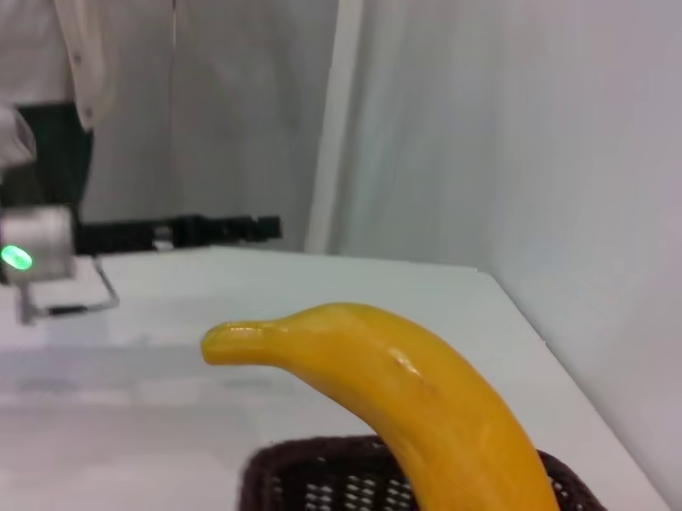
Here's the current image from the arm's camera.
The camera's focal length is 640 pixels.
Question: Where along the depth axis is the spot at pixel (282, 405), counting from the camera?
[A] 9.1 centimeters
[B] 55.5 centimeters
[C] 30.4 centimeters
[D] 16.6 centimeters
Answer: B

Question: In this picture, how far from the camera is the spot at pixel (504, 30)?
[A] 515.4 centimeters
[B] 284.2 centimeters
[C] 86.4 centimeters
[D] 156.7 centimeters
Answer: C

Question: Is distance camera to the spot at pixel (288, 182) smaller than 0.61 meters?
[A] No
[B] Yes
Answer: A

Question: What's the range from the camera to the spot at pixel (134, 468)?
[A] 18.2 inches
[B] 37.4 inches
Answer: A

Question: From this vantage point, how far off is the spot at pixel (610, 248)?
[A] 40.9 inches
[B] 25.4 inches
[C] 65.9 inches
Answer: B

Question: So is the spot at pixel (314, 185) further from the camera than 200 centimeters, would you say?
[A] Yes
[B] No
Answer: B

